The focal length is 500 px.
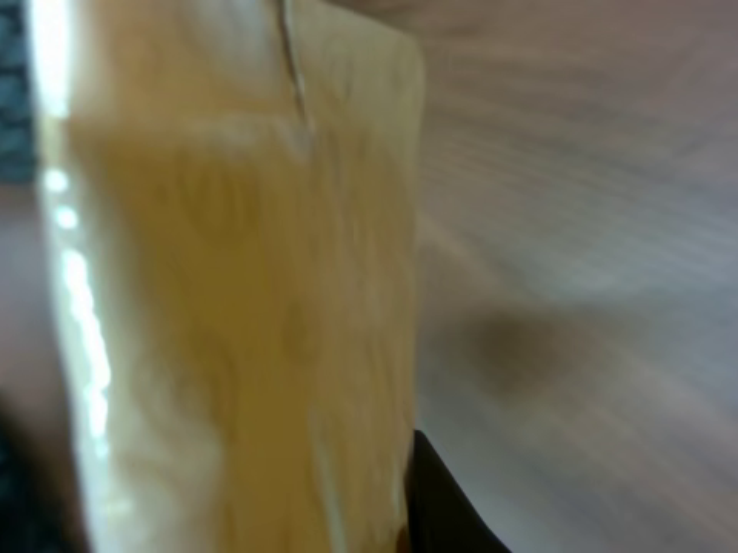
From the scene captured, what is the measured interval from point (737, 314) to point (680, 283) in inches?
1.04

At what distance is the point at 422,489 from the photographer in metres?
0.070

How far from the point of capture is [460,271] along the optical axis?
300 mm

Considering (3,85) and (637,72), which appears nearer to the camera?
(637,72)

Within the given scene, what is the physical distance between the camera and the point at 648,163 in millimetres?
264

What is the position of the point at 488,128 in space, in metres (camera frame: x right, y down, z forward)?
(0.072, -0.090, 0.305)

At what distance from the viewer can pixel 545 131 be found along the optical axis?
290 millimetres

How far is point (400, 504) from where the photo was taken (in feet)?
0.216

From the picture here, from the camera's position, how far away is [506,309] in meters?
0.285

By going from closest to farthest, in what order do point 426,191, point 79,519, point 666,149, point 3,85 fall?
point 666,149, point 426,191, point 3,85, point 79,519

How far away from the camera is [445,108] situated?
321 mm

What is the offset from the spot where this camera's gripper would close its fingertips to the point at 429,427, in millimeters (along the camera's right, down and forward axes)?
(39, 55, 200)

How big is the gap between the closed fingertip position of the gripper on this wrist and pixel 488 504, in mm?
213

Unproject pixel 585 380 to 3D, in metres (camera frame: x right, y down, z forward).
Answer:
(0.112, 0.054, 0.263)

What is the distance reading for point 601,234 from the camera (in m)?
0.269

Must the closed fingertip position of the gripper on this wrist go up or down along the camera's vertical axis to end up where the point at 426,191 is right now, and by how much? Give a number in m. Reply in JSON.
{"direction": "up", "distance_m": 0.088}

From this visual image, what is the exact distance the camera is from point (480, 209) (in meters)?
0.300

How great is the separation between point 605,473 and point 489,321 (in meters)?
0.095

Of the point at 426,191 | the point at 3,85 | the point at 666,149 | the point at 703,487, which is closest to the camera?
the point at 703,487

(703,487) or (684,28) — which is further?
(684,28)

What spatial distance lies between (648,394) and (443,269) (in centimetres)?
12.4

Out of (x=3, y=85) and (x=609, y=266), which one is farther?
(x=3, y=85)

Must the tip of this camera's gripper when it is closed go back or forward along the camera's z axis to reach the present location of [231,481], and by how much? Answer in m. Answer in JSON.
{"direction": "back", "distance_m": 0.036}

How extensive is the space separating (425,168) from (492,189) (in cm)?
4.7

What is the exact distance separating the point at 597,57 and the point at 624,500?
0.236 metres

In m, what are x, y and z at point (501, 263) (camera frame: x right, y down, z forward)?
(0.076, -0.008, 0.290)

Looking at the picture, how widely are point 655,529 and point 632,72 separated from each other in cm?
23.3
